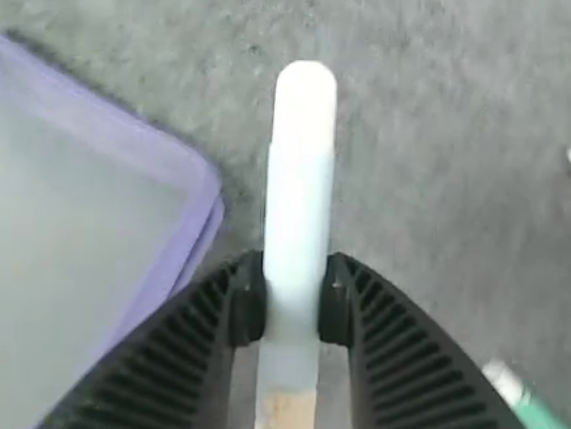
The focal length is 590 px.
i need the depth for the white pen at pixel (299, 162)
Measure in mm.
Maybe 117 mm.
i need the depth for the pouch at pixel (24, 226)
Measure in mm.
Maybe 263 mm.
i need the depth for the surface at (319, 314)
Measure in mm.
Maybe 128 mm.
